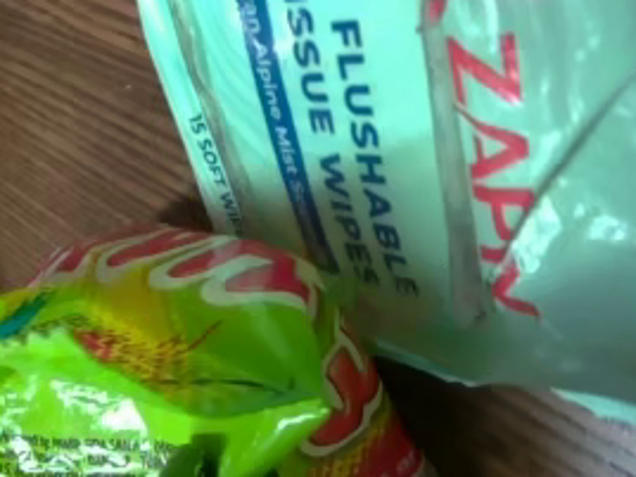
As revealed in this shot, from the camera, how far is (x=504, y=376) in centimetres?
9.3

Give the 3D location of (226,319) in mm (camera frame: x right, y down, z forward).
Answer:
(-12, 10, 98)

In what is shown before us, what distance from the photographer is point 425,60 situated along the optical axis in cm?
7.3

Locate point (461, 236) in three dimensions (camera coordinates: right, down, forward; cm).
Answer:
(1.5, 0.0, 8.3)

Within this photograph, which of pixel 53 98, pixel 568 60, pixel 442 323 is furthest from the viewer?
pixel 53 98

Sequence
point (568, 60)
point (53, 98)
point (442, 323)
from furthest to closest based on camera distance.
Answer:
point (53, 98)
point (442, 323)
point (568, 60)

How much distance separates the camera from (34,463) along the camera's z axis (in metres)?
0.110

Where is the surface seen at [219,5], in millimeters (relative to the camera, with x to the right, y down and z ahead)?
(-11, -26, 86)

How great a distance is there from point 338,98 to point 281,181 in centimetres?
1.9

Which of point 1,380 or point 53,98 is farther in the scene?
point 53,98

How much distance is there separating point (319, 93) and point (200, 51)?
0.020m

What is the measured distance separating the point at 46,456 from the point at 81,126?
82 mm

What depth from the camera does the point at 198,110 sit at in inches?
4.10

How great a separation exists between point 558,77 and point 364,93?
0.067ft

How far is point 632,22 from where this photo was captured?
6.3 cm

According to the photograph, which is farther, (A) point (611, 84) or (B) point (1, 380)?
(B) point (1, 380)

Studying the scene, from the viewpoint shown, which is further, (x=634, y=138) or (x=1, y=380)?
(x=1, y=380)

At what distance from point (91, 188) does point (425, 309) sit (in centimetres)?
10.5

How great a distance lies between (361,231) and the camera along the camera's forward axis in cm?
9.4

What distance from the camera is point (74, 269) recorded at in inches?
4.61

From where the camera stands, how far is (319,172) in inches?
3.62

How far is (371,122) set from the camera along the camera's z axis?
8.2cm

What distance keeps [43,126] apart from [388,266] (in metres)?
0.115
